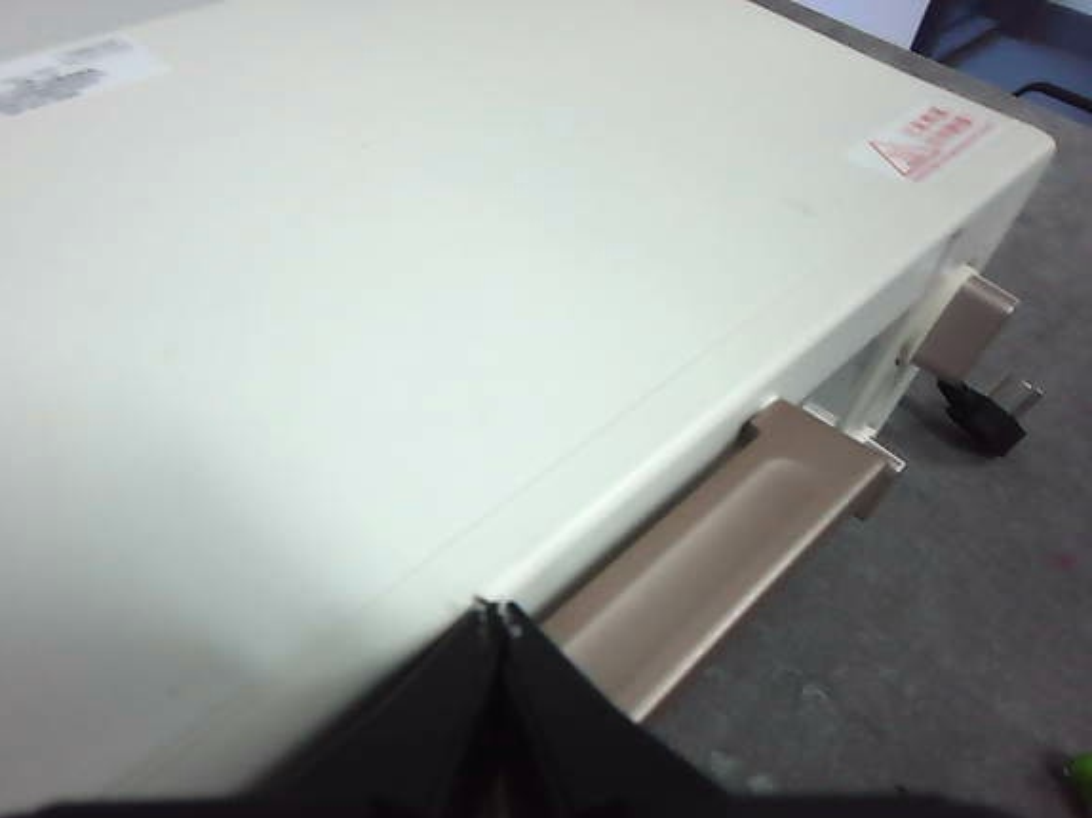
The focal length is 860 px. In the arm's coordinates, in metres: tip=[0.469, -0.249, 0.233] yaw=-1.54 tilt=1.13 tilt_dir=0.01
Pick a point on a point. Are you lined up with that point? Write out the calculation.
Point: at (499, 619)
Spot straight below the gripper: (502, 681)
Gap right in the image ~ -0.001 m
Gap up in the image ~ 0.004 m
Image right, in the arm's axes = (cos(yaw), sin(yaw)) = (cos(-1.54), sin(-1.54)) = (0.031, -1.000)
Image up, in the arm's axes = (-sin(yaw), cos(yaw)) = (1.000, 0.031)
Move = gap right * image right + gap up * image up = -0.001 * (0.031, -1.000) + 0.004 * (1.000, 0.031) = (0.004, 0.001) m
Goal = tip + move = (0.469, -0.249) + (0.004, 0.001) = (0.473, -0.248) m
Length of the move = sqrt(0.004**2 + 0.001**2) = 0.004 m
Lined up (within 0.02 m)? 0.004 < 0.02, so yes
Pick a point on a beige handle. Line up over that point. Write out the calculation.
Beige handle: at (712, 552)
Spot straight below the gripper: (502, 681)
Gap right in the image ~ 0.040 m
Gap up in the image ~ 0.036 m
Image right, in the arm's axes = (cos(yaw), sin(yaw)) = (cos(-1.54), sin(-1.54)) = (0.031, -1.000)
Image up, in the arm's axes = (-sin(yaw), cos(yaw)) = (1.000, 0.031)
Move = gap right * image right + gap up * image up = 0.040 * (0.031, -1.000) + 0.036 * (1.000, 0.031) = (0.037, -0.039) m
Goal = tip + move = (0.469, -0.249) + (0.037, -0.039) = (0.506, -0.288) m
Length of the move = sqrt(0.037**2 + (-0.039)**2) = 0.054 m
Lined up to begin with (within 0.02 m)? 0.054 >= 0.02, so no
